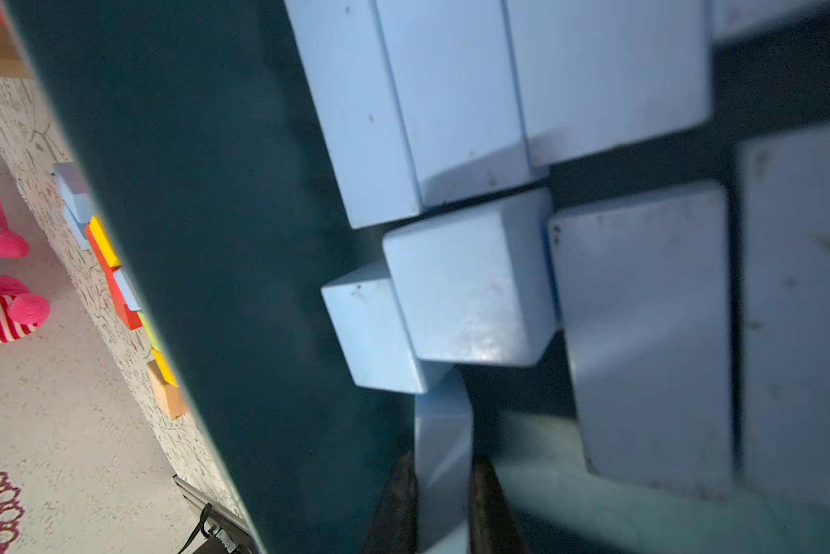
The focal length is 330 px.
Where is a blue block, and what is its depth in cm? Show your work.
Pixel: (467, 261)
Opposite edges: (463, 208), (504, 364)
Size in the image = sqrt((504 - 463)**2 + (364 - 208)**2) = 161 px
True size ~ 3.1 cm
Depth = focal length * true size / size in the image = 330 * 3.1 / 161 = 6.4 cm
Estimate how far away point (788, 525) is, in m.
0.077
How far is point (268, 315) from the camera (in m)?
0.092
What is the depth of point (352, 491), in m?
0.111
